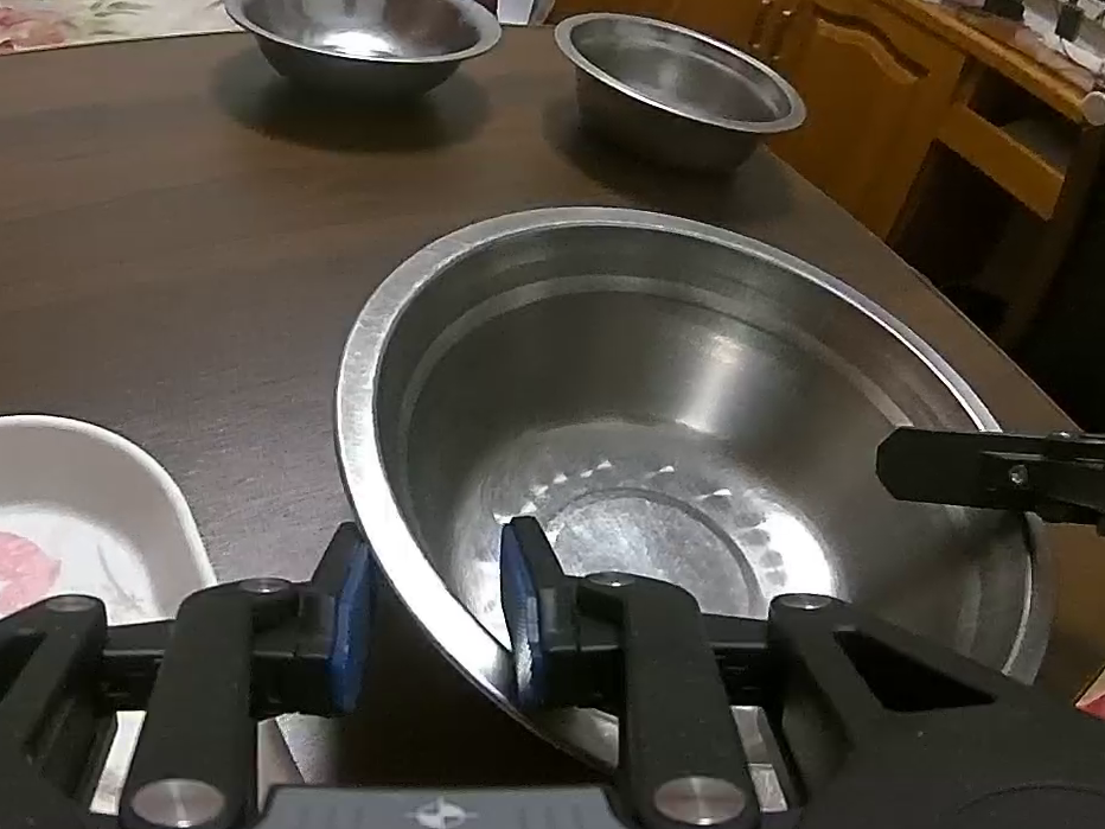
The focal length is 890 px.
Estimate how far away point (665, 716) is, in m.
0.073
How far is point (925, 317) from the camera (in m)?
0.365
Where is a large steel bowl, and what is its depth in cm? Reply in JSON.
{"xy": [685, 396], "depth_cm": 24.1}
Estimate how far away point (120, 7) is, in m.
1.181
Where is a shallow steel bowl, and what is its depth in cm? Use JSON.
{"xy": [665, 70], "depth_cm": 46.7}
